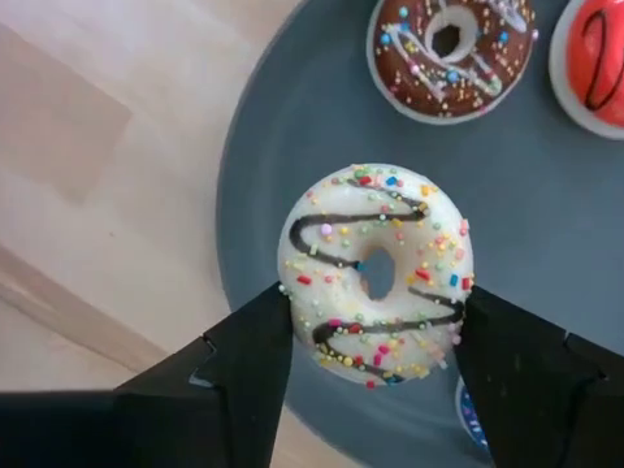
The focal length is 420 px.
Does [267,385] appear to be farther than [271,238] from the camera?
No

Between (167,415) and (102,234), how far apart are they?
0.458ft

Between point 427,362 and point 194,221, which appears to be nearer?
point 427,362

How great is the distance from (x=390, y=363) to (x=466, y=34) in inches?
3.80

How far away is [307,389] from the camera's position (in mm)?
153

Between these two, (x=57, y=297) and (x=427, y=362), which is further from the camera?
(x=57, y=297)

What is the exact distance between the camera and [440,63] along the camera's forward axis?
0.121 metres

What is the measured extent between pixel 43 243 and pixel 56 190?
0.073 ft

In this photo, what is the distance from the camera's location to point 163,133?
154 mm

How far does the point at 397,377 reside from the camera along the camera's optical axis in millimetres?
90

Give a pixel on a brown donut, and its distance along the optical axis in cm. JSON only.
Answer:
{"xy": [453, 46], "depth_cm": 12.6}

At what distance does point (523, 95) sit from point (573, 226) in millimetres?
48

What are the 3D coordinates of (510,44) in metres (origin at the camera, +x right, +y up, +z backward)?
(0.057, 0.054, -0.117)

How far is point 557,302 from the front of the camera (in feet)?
0.474

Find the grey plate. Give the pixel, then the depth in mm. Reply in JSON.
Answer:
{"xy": [615, 274], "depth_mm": 140}

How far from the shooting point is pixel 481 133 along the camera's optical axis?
0.135 meters

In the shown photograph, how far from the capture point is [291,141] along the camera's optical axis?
13.8 centimetres

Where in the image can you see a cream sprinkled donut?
(375, 254)

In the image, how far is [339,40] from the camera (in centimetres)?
13.0

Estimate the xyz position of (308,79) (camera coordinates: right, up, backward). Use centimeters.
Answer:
(-0.1, 4.9, -13.4)
